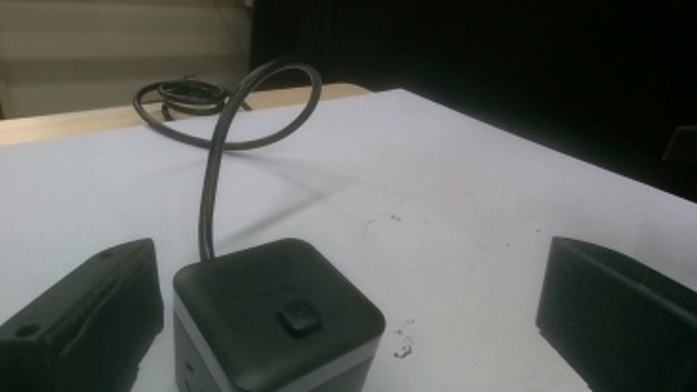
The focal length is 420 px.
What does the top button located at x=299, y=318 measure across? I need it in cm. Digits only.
1.2

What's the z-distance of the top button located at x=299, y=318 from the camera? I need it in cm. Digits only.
13.4

